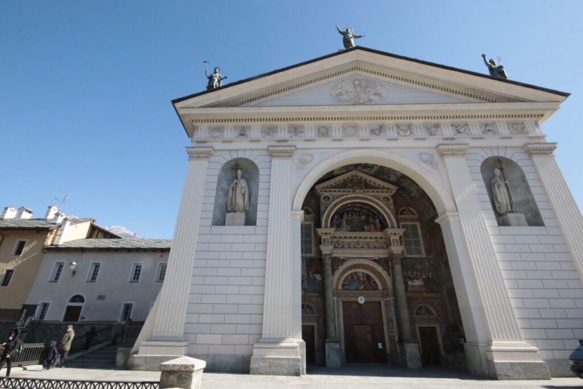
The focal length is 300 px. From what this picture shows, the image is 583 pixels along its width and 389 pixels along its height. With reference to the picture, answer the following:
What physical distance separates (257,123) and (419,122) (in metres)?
6.70

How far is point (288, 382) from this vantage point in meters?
7.26

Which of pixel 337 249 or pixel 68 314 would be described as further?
pixel 68 314

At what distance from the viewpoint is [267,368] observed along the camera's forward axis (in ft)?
27.3

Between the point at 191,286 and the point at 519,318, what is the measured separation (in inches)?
401

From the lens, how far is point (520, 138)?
12.0 metres

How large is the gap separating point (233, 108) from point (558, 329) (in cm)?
1331

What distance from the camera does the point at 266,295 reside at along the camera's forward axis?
941 centimetres

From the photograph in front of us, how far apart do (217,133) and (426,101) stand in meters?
8.96

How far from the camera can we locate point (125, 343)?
11664 mm

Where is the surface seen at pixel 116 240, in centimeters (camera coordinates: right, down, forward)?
(-1398, 368, 2403)

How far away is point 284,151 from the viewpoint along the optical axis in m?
11.8

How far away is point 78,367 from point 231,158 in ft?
28.4

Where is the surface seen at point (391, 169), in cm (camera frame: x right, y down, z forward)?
(465, -117, 1402)

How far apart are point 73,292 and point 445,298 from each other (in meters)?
22.6

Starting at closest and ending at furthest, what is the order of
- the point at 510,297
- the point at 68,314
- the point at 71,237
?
the point at 510,297
the point at 68,314
the point at 71,237

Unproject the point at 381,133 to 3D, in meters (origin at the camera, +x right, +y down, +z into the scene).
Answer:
(3.68, -2.50, 12.35)

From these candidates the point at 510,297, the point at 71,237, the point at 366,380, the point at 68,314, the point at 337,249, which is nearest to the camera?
the point at 366,380

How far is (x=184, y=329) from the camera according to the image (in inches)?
360

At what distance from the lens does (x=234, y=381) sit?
710 cm

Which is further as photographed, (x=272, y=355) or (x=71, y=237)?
(x=71, y=237)

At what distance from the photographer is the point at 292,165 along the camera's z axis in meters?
11.7

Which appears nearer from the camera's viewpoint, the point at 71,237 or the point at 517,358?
the point at 517,358
